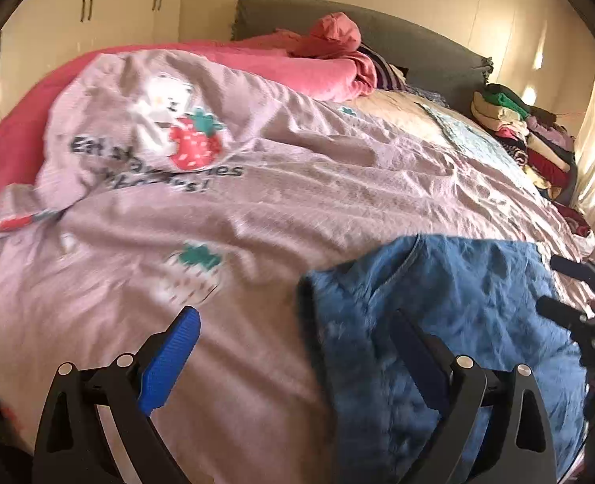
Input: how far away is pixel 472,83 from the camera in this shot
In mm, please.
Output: 1272 mm.
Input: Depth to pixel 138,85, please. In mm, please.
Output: 217 mm from the camera.
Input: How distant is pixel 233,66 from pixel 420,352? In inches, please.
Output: It comes to 20.6 in.
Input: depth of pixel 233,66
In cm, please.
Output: Close to 38.2 cm.
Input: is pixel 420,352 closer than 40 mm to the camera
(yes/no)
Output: No
